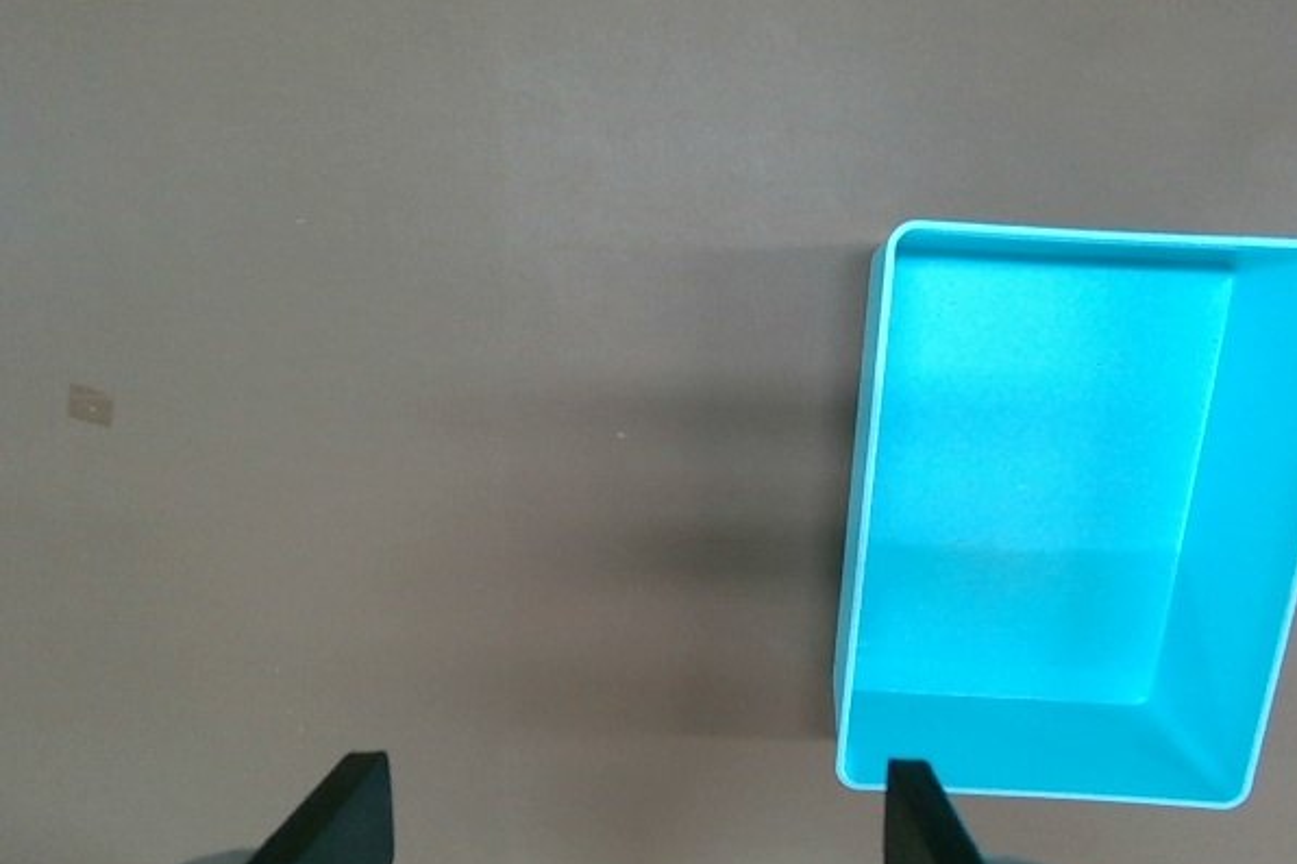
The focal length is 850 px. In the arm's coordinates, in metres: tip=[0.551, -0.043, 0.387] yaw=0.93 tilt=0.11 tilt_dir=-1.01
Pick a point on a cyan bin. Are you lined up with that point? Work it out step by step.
Cyan bin: pixel (1285, 558)
Going straight down, the gripper lands at: (703, 433)
Gap right in the image ≈ 0.319 m
Gap up in the image ≈ -0.054 m
Image right, in the arm's axes = (cos(yaw), sin(yaw)) = (cos(0.93), sin(0.93)) = (0.598, 0.802)
Image up, in the arm's axes = (-sin(yaw), cos(yaw)) = (-0.802, 0.598)
Move = gap right × image right + gap up × image up = 0.319 × (0.598, 0.802) + (-0.054) × (-0.802, 0.598) = (0.234, 0.224) m
Target = tip + move = (0.551, -0.043) + (0.234, 0.224) = (0.785, 0.181) m
Length of the move = √(0.234² + 0.224²) = 0.324 m
Lined up (within 0.02 m)? 0.324 ≥ 0.02, so no
